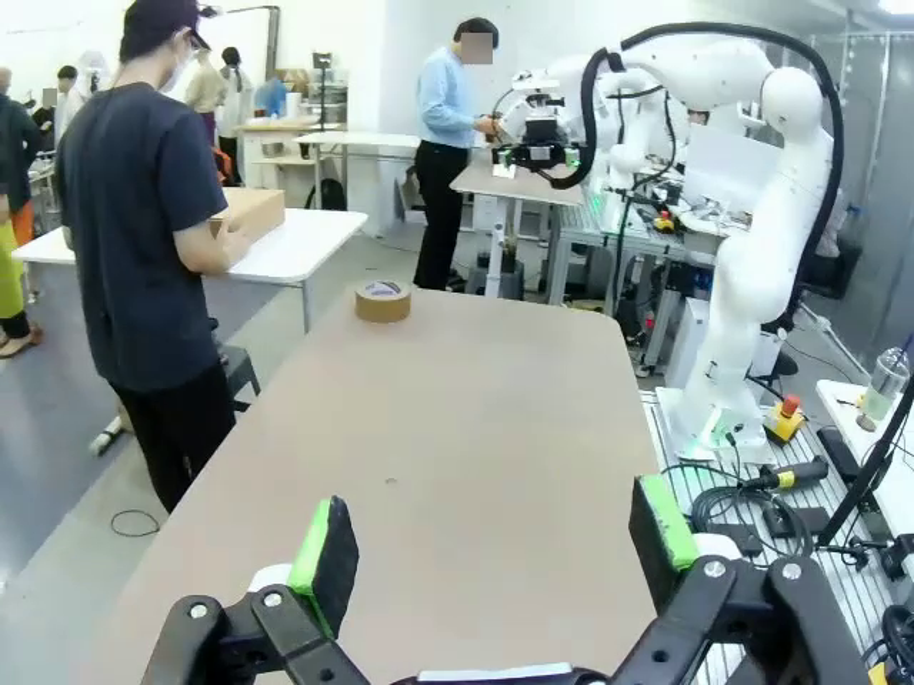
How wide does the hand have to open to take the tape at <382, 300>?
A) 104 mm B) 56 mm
A
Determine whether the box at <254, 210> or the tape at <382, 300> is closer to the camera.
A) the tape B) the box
A
